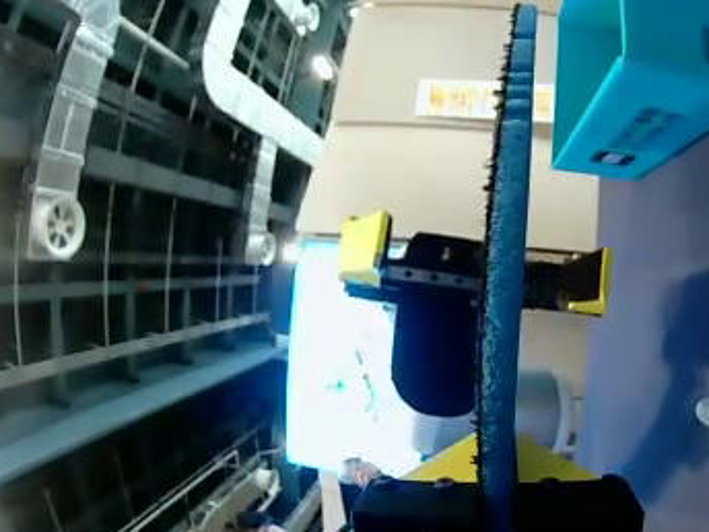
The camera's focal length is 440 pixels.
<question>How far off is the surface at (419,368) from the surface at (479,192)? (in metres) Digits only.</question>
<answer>1.82</answer>
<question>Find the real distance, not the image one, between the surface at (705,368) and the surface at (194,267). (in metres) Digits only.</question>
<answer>6.53</answer>
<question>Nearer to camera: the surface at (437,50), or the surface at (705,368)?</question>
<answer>surface at (705,368)</answer>
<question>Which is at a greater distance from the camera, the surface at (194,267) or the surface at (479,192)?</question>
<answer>surface at (194,267)</answer>
